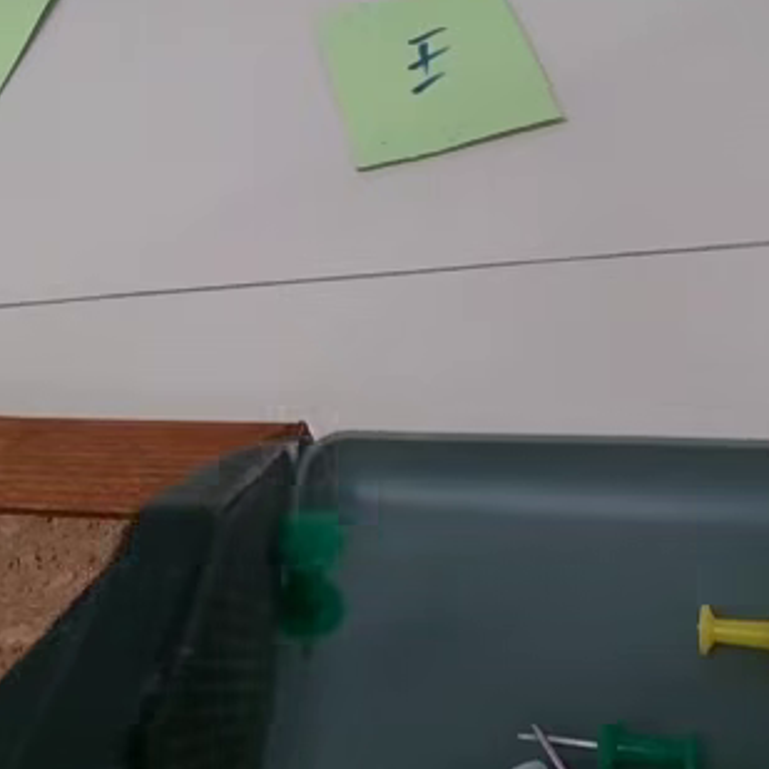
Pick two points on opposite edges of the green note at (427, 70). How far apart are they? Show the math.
True size ~ 5.4 cm
Opposite edges: (337, 94), (527, 44)
Size in pixels = sqrt((527 - 337)**2 + (94 - 44)**2) = 196 px
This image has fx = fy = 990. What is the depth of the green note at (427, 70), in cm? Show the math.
Distance = focal length * true size / size in pixels = 990 * 5.4 / 196 = 27.3 cm
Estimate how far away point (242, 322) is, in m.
0.211
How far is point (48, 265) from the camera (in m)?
0.232
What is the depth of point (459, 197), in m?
0.230
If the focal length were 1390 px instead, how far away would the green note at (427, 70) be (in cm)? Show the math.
Distance = focal length * true size / size in pixels = 1390 * 5.4 / 196 = 38.3 cm
